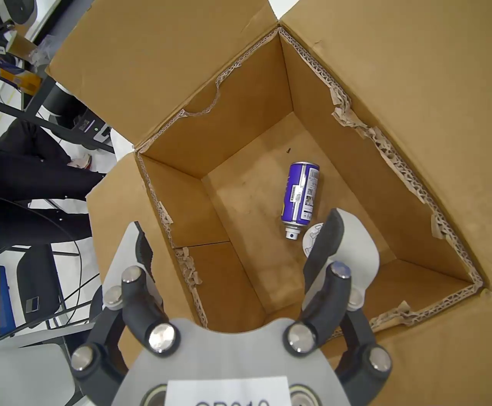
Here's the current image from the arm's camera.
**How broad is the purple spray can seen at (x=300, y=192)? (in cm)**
4.4 cm.

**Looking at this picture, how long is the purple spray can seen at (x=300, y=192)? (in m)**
0.118 m.

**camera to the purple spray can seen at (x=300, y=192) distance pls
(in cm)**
27.2 cm.

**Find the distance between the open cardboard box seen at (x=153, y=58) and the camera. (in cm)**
19.5 cm.

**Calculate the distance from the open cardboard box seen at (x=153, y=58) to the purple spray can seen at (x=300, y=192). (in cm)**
24.3 cm.

